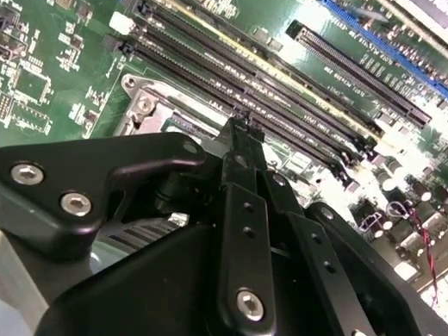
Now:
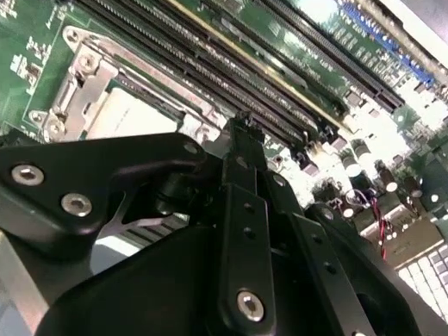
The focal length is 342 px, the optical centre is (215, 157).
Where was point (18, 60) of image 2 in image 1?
[77, 109]
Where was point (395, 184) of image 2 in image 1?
[429, 194]
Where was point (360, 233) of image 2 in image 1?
[400, 243]
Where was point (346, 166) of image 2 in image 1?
[382, 182]
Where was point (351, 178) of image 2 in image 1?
[386, 192]
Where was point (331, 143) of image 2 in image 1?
[371, 160]
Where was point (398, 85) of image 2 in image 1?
[423, 104]
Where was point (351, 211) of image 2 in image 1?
[390, 223]
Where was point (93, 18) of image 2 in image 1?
[150, 66]
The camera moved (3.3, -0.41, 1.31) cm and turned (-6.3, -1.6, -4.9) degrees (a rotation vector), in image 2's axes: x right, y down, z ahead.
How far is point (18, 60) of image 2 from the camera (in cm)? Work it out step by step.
Same point in image 1: (77, 109)
Lens distortion: small
Without the rotation = (77, 109) rotated by (6.3, 1.6, 4.9) degrees = (91, 59)
Parallax in x = 91 - 18 = 73 px
Pixels from centre = 91 - 215 = -124 px
Depth = (focal length * move right - pixels from centre * move ahead) / parallax = (342 * 3.3 - (-124) * 1.31) / 73 = (1128.6 - (-162.44)) / 73 = 1291.04 / 73 = 17.7 cm
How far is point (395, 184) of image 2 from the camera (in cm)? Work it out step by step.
Same point in image 1: (429, 194)
Lens distortion: small
Without the rotation = (429, 194) rotated by (6.3, 1.6, 4.9) degrees = (438, 175)
Parallax in x = 438 - 395 = 43 px
Pixels from centre = 438 - 215 = 223 px
Depth = (focal length * move right - pixels from centre * move ahead) / parallax = (342 * 3.3 - 223 * 1.31) / 43 = (1128.6 - 292.13) / 43 = 836.47 / 43 = 19.5 cm
